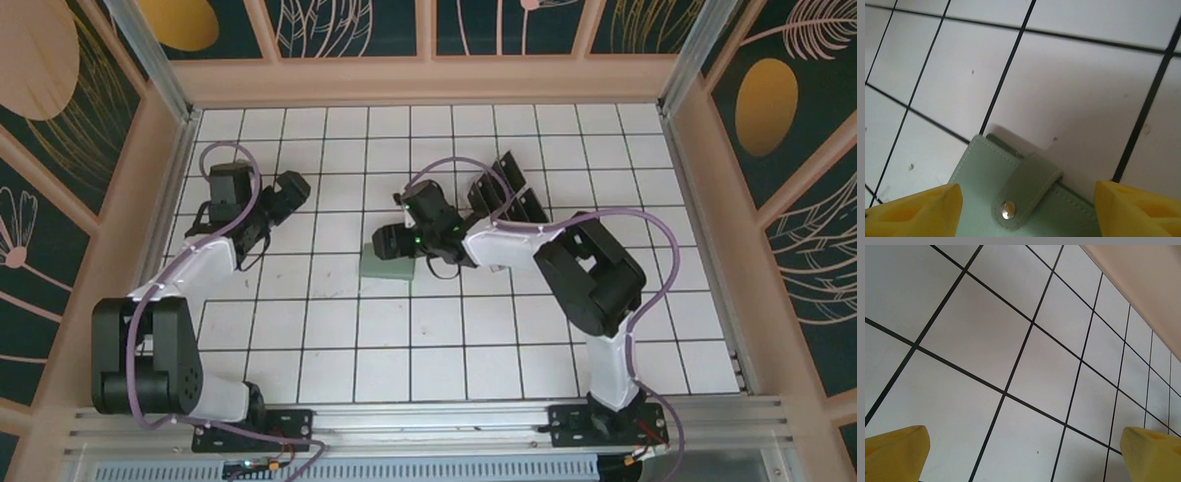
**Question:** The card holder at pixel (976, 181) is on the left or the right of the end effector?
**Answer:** left

